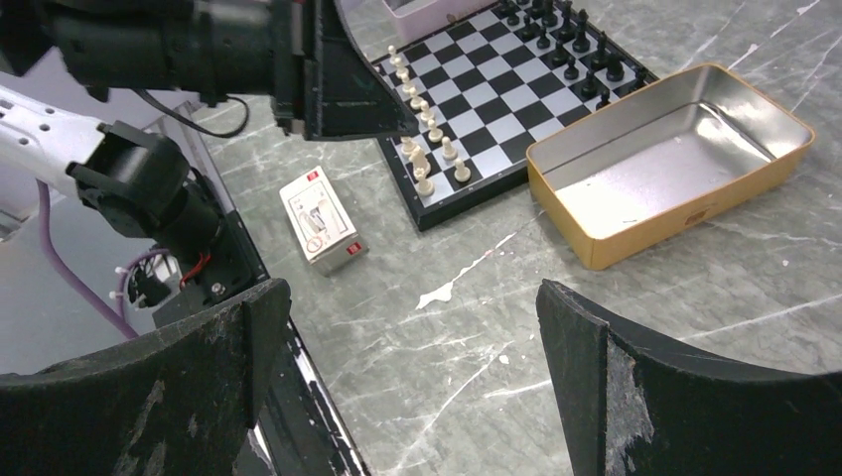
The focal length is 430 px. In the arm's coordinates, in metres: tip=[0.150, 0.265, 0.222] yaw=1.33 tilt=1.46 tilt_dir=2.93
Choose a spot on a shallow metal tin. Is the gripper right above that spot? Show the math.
Shallow metal tin: at (667, 146)
Going straight down, the gripper lands at: (493, 413)
Error right in the picture: about 0.183 m
Error up in the picture: about 0.224 m
Picture right, in the arm's axes = (cos(yaw), sin(yaw)) = (cos(1.33), sin(1.33)) = (0.238, 0.971)
Picture up, in the arm's axes = (-sin(yaw), cos(yaw)) = (-0.971, 0.238)
Move = error right * picture right + error up * picture up = 0.183 * (0.238, 0.971) + 0.224 * (-0.971, 0.238) = (-0.174, 0.231) m
Target = tip + move = (0.150, 0.265) + (-0.174, 0.231) = (-0.024, 0.496) m
Distance to move = sqrt((-0.174)^2 + 0.231^2) = 0.289 m
Lined up (within 0.02 m)? 0.289 >= 0.02, so no
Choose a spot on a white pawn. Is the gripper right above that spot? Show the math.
White pawn: at (463, 173)
Going straight down, the gripper lands at: (493, 413)
Error right in the picture: about -0.008 m
Error up in the picture: about 0.217 m
Picture right, in the arm's axes = (cos(yaw), sin(yaw)) = (cos(1.33), sin(1.33)) = (0.238, 0.971)
Picture up, in the arm's axes = (-sin(yaw), cos(yaw)) = (-0.971, 0.238)
Move = error right * picture right + error up * picture up = -0.008 * (0.238, 0.971) + 0.217 * (-0.971, 0.238) = (-0.213, 0.044) m
Target = tip + move = (0.150, 0.265) + (-0.213, 0.044) = (-0.063, 0.309) m
Distance to move = sqrt((-0.213)^2 + 0.044^2) = 0.217 m
Lined up (within 0.02 m)? 0.217 >= 0.02, so no
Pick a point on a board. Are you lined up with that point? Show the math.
Board: at (500, 96)
Going straight down, the gripper lands at: (493, 413)
Error right in the picture: about 0.038 m
Error up in the picture: about 0.322 m
Picture right, in the arm's axes = (cos(yaw), sin(yaw)) = (cos(1.33), sin(1.33)) = (0.238, 0.971)
Picture up, in the arm's axes = (-sin(yaw), cos(yaw)) = (-0.971, 0.238)
Move = error right * picture right + error up * picture up = 0.038 * (0.238, 0.971) + 0.322 * (-0.971, 0.238) = (-0.304, 0.114) m
Target = tip + move = (0.150, 0.265) + (-0.304, 0.114) = (-0.154, 0.379) m
Distance to move = sqrt((-0.304)^2 + 0.114^2) = 0.325 m
Lined up (within 0.02 m)? 0.325 >= 0.02, so no
